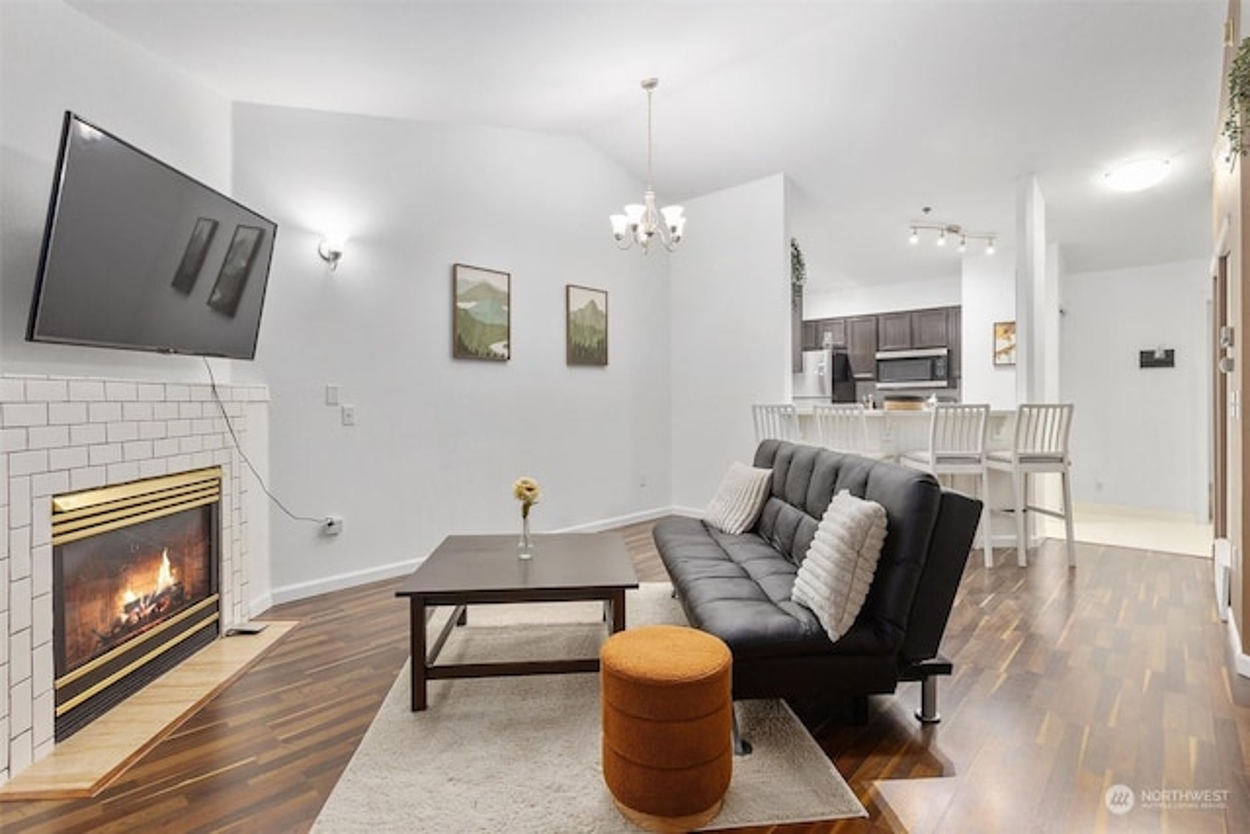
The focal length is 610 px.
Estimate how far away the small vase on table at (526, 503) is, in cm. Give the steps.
Edges: (526, 477), (526, 559)
True size: about 34.3 cm
Apparent size = 559 - 477 = 82 px
Depth = focal length * true size / apparent size = 610 * 34.3 / 82 = 255.2 cm
